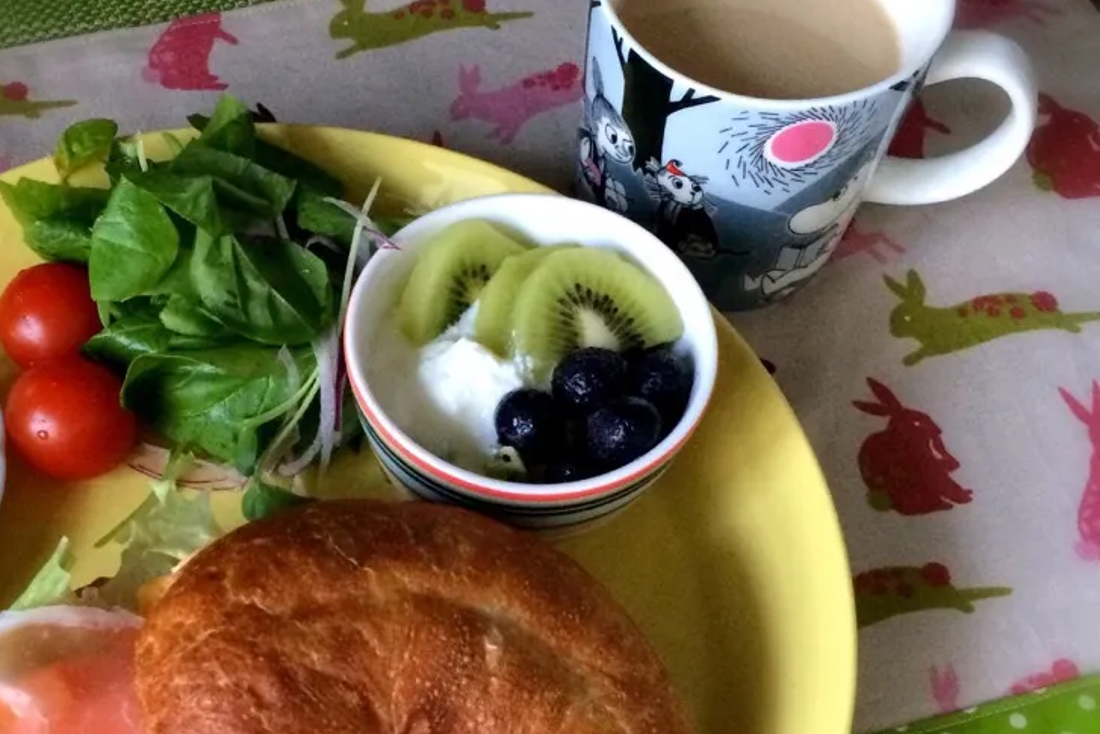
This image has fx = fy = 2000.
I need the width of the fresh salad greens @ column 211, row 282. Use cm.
7.1 centimetres

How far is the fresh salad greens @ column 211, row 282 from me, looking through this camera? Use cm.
43.3 centimetres

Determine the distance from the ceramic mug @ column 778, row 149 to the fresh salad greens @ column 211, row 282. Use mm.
123 millimetres

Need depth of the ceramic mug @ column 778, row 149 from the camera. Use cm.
40.9 centimetres

